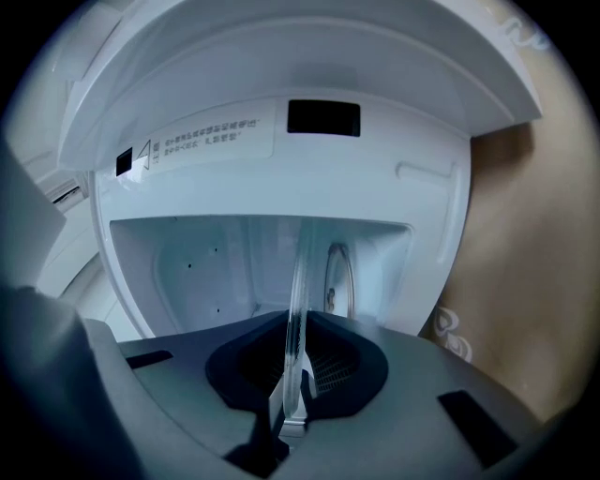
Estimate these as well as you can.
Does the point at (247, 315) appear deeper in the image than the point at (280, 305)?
No.
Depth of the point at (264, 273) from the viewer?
34.4 cm.
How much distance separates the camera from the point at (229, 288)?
25.0 cm.
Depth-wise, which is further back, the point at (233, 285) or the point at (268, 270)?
The point at (268, 270).
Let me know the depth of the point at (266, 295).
37.1 cm.
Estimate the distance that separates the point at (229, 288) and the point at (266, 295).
14.2 cm.
